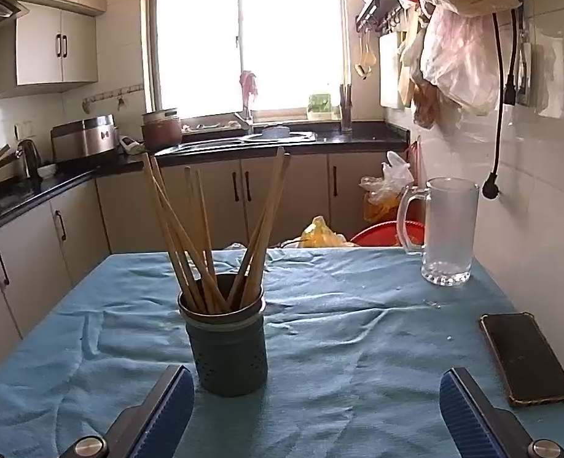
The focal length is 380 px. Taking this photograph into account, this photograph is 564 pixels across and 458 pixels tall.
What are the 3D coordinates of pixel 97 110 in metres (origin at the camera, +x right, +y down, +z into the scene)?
(-1.158, -0.761, 2.081)

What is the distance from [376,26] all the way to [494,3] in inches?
51.08

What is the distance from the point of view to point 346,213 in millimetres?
1621

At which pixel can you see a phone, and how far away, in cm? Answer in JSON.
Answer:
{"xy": [526, 358], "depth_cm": 33.9}

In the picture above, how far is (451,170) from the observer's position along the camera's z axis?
100.3 cm

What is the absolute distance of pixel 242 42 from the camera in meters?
2.002

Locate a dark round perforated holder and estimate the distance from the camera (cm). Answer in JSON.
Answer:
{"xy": [228, 348], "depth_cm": 33.0}

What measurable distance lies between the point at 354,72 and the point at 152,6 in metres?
1.308

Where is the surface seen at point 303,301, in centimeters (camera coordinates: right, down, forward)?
(2.9, 10.2, 52.1)

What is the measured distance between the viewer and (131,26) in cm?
191.1

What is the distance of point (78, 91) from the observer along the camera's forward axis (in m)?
2.042

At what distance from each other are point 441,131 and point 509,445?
114.5 cm

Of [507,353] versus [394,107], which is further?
[394,107]

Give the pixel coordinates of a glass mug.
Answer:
(443,231)

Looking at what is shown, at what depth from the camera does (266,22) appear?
6.408 ft

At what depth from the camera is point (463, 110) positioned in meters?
0.878

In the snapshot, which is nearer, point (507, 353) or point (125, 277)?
point (507, 353)

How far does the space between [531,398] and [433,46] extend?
2.255 ft

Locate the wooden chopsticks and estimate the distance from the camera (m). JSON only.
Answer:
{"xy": [206, 237], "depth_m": 0.388}

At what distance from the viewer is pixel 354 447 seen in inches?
11.01
